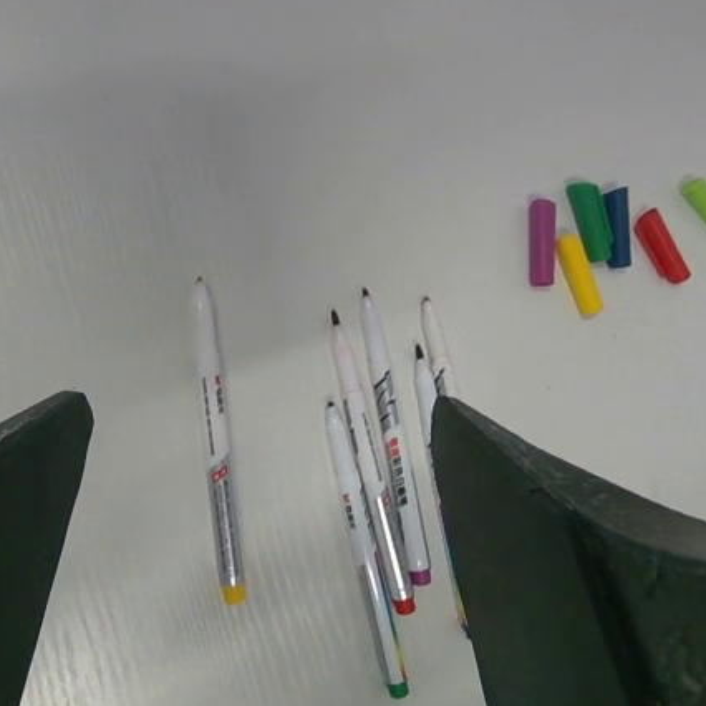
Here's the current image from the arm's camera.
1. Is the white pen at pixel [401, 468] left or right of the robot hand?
right
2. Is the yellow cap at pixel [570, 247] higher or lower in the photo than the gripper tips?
higher
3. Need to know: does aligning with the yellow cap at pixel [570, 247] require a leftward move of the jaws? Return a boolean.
false
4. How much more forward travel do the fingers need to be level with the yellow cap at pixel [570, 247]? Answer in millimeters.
about 159 mm
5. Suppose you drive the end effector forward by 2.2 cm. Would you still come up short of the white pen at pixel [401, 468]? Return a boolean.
true
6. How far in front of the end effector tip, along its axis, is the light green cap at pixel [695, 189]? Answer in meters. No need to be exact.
about 0.21 m
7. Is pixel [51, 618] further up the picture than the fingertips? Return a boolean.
false
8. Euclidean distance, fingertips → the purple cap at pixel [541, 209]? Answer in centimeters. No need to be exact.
about 22 cm
